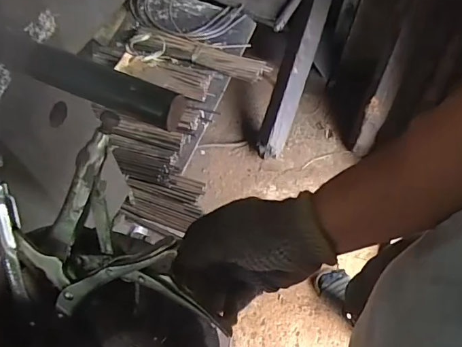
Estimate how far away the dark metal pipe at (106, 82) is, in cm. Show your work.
Opposite edges: (29, 58), (182, 116)
Physical size ≈ 14.6 cm
Size in the image = √((182 - 29)² + (116 - 58)²) = 164 px
Focal length ≈ 420 px
Distance = focal length · physical size / size in the image = 420 · 14.6 / 164 = 37.4 cm
